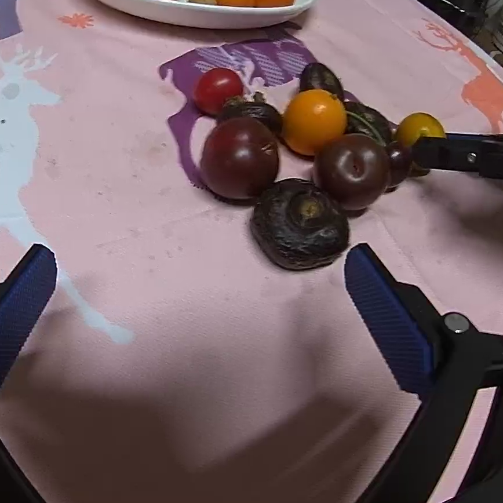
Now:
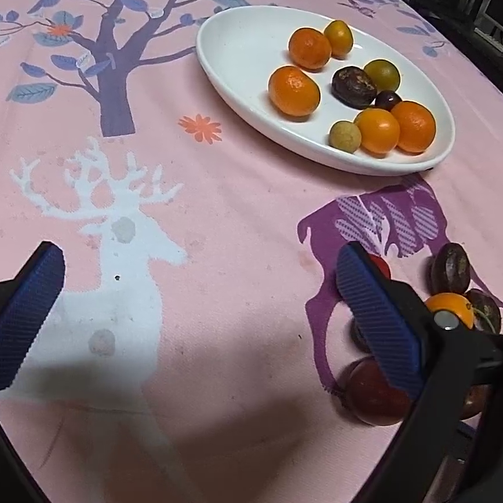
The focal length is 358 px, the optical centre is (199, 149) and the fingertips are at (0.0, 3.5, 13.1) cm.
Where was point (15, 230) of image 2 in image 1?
out of view
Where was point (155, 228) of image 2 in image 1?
[36, 85]
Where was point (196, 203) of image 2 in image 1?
[69, 64]
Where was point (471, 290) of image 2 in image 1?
[346, 101]
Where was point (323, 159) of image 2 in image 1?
[179, 18]
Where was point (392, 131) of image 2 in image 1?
out of view
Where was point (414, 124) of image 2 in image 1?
out of view
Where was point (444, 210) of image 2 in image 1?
[316, 55]
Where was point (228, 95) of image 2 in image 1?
out of view
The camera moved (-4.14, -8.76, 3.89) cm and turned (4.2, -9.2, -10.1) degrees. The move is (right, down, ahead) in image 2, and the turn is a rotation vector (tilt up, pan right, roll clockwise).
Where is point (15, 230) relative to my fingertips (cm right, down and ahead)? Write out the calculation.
Match in image 1: out of view, so can't triangulate
Depth: about 18.2 cm
Right of the camera: about -10.6 cm
Down from the camera: about 4.7 cm
Offset = (right, down, depth) - fingertips = (-10.6, 4.7, 18.2) - (0.0, 3.5, 13.1) = (-10.6, 1.2, 5.1) cm
Between the fingers? no
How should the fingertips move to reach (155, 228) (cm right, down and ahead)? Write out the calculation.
Match in image 1: (36, 85)
Lens distortion: too large to triangulate
Depth: about 20.0 cm
Right of the camera = (x - centre x) * depth / focal length = (155 - 199) * 20.0 / 358 = -2.5 cm
Down from the camera = (y - centre y) * depth / focal length = (228 - 149) * 20.0 / 358 = 4.4 cm
Offset = (right, down, depth) - fingertips = (-2.5, 4.4, 20.0) - (0.0, 3.5, 13.1) = (-2.5, 0.9, 6.9) cm
Between the fingers? no
